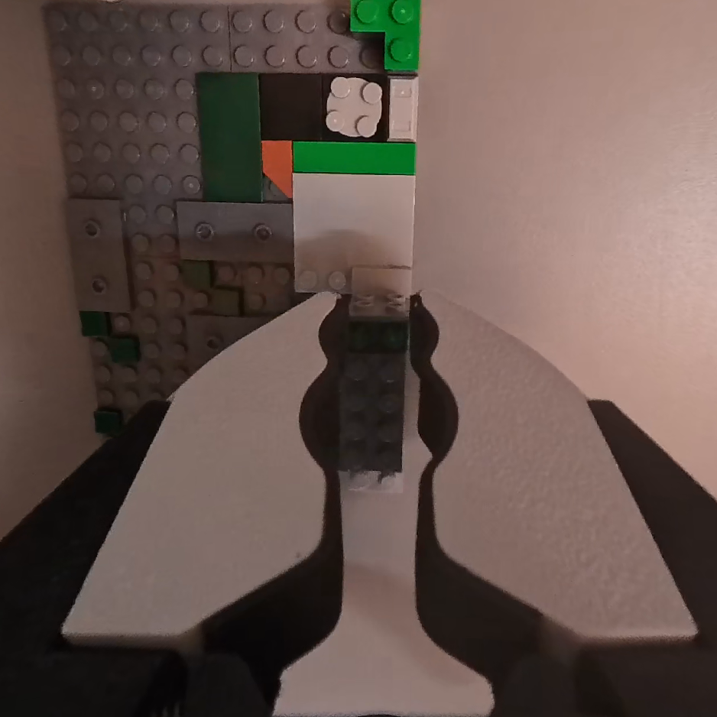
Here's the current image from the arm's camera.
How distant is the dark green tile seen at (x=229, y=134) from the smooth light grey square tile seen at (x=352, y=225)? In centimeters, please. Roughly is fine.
4
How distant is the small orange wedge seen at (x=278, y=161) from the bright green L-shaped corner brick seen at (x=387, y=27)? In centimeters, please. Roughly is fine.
4
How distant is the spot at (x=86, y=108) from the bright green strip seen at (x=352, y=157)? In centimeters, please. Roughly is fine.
7
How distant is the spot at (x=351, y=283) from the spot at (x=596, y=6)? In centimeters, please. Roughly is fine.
9
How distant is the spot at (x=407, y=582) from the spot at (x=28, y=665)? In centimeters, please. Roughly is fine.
16
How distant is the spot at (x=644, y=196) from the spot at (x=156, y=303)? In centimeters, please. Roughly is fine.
14
